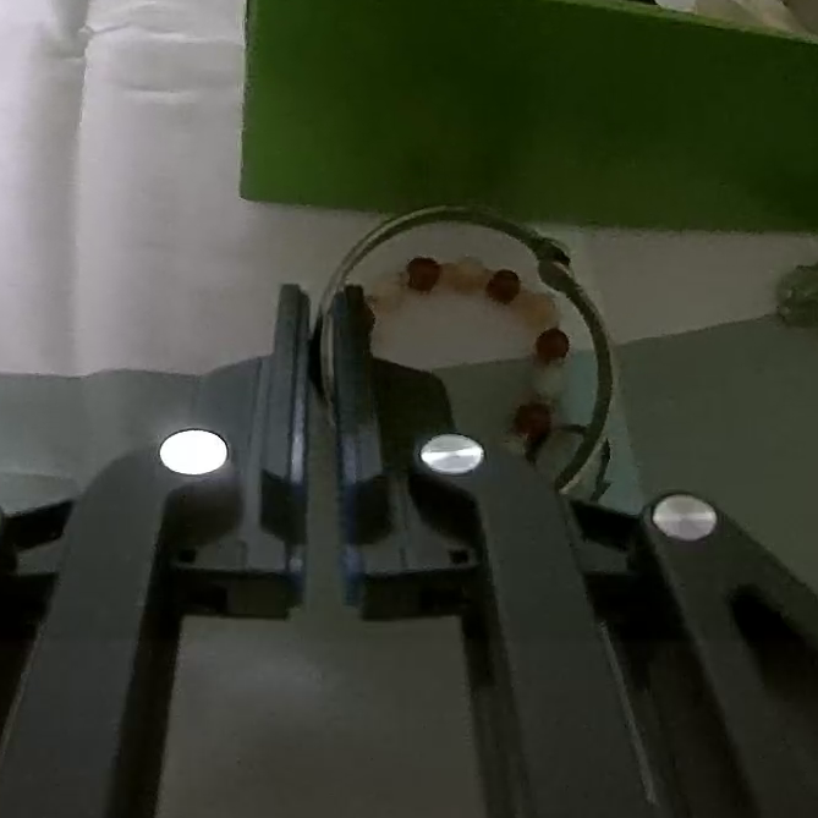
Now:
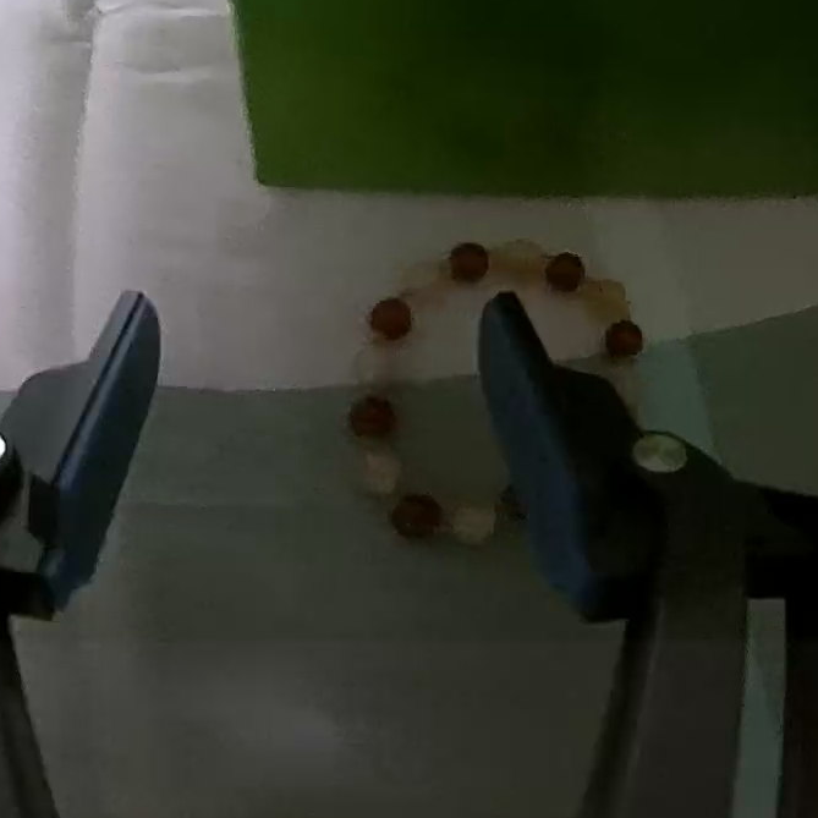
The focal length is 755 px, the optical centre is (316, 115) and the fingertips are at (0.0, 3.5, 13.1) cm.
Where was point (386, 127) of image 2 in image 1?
[358, 159]
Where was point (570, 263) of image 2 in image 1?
[509, 278]
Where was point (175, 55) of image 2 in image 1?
[162, 76]
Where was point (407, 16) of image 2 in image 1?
[394, 70]
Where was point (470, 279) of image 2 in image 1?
[423, 288]
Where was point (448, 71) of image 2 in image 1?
[420, 115]
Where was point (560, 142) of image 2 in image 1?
[502, 177]
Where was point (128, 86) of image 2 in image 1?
[120, 102]
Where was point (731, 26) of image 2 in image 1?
[660, 91]
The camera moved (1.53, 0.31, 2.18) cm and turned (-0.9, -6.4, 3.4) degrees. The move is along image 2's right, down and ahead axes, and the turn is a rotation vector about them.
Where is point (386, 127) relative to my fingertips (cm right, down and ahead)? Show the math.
Match in image 1: (358, 159)
Lens distortion: small
Without the rotation = (358, 159) rotated by (0.9, 6.4, -3.4) degrees = (446, 142)
Shift in x = 446 - 386 = 60 px
Pixels from centre = 446 - 316 = 130 px
Depth = (focal length · move right - pixels from centre · move ahead) / shift = (755 · 1.53 - 130 · 2.18) / 60 = (1155.15 - 283.4) / 60 = 871.75 / 60 = 14.5 cm
Right of the camera = (x - centre x) · depth / focal length = (386 - 316) · 14.5 / 755 = 1.3 cm
Down from the camera = (y - centre y) · depth / focal length = (127 - 115) · 14.5 / 755 = 0.2 cm
From the fingertips = (right, down, depth) - fingertips = (1.3, 0.2, 14.5) - (0.0, 3.5, 13.1) = (1.3, -3.3, 1.4) cm
If I closed now, would that point be between the fingertips? no
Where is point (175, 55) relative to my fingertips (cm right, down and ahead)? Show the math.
Match in image 1: (162, 76)
Lens distortion: small
Without the rotation = (162, 76) rotated by (0.9, 6.4, -3.4) degrees = (246, 71)
Shift in x = 246 - 175 = 71 px
Pixels from centre = 246 - 316 = -70 px
Depth = (focal length · move right - pixels from centre · move ahead) / shift = (755 · 1.53 - (-70) · 2.18) / 71 = (1155.15 - (-152.6)) / 71 = 1307.75 / 71 = 18.4 cm
Right of the camera = (x - centre x) · depth / focal length = (175 - 316) · 18.4 / 755 = -3.4 cm
Down from the camera = (y - centre y) · depth / focal length = (55 - 115) · 18.4 / 755 = -1.5 cm
From the fingertips = (right, down, depth) - fingertips = (-3.4, -1.5, 18.4) - (0.0, 3.5, 13.1) = (-3.4, -5.0, 5.3) cm
If I closed now, would that point be between the fingertips? no
